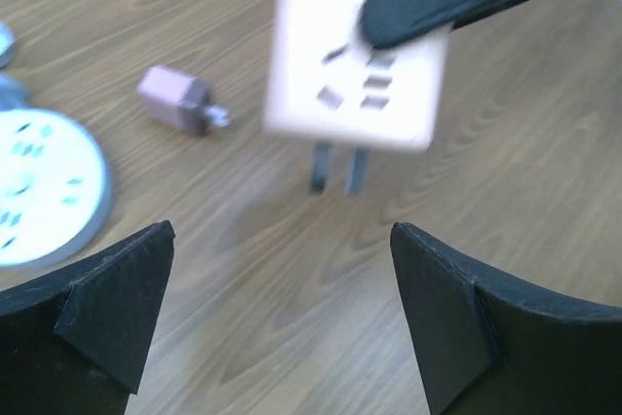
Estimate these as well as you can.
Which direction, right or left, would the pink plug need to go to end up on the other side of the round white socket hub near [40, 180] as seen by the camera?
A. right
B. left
B

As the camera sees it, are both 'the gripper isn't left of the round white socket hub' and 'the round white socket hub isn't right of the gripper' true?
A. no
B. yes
B

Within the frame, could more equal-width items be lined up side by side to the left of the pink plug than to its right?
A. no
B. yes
A

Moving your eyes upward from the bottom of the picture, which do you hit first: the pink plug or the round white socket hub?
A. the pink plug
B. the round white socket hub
B

